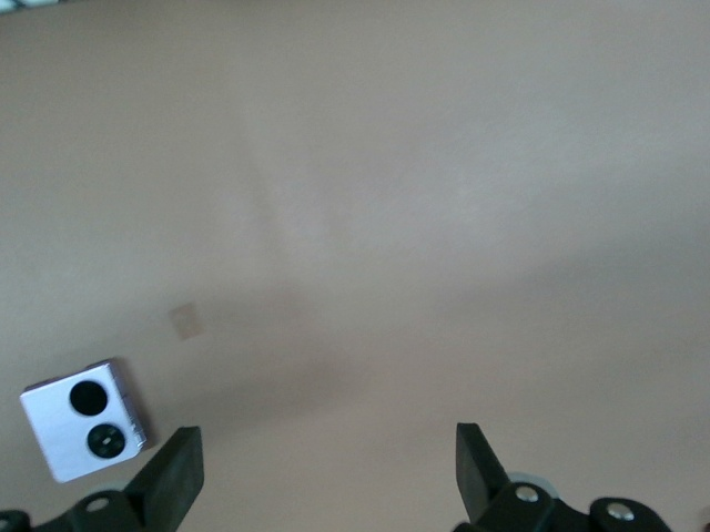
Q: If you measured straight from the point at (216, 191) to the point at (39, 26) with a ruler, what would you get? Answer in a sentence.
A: The distance separating the point at (216, 191) and the point at (39, 26) is roughly 192mm.
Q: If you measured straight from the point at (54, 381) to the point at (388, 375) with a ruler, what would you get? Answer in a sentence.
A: The distance separating the point at (54, 381) and the point at (388, 375) is roughly 288mm.
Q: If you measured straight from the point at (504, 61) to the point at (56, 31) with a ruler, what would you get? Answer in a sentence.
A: The distance separating the point at (504, 61) and the point at (56, 31) is roughly 386mm.
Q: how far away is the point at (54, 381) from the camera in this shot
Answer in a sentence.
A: The point at (54, 381) sits 360mm from the camera.
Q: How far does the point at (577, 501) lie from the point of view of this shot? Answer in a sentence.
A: The point at (577, 501) has a depth from the camera of 428mm.
